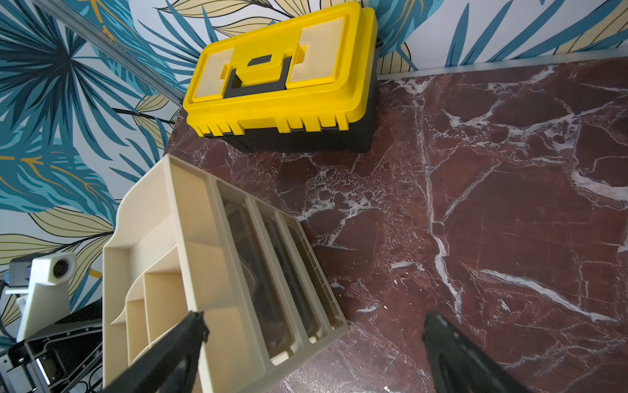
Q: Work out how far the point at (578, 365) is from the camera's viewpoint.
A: Looks like 0.272 meters.
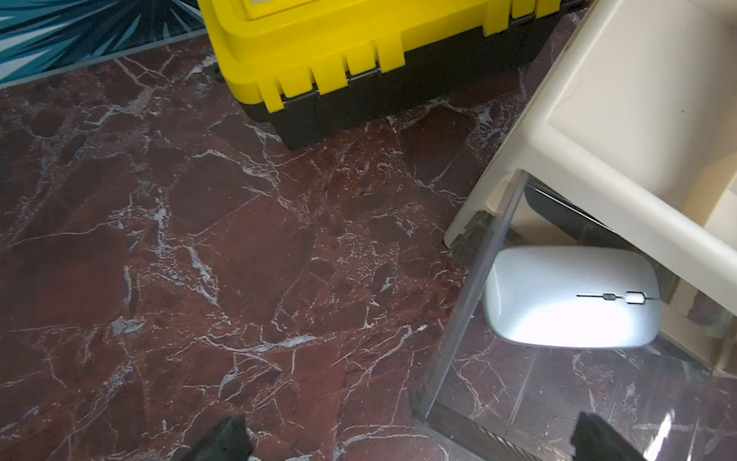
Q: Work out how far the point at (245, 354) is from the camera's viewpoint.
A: Looks like 0.396 meters.
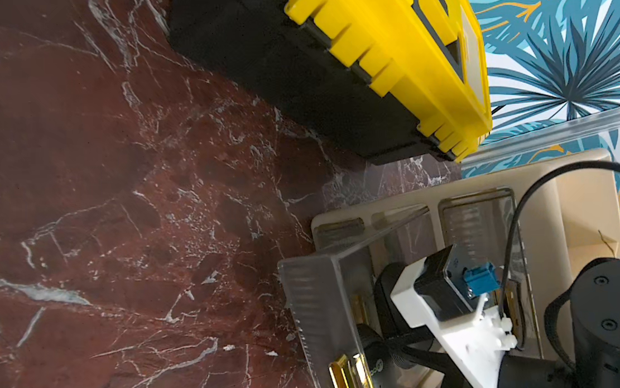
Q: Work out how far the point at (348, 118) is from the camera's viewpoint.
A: Looks like 0.422 meters.
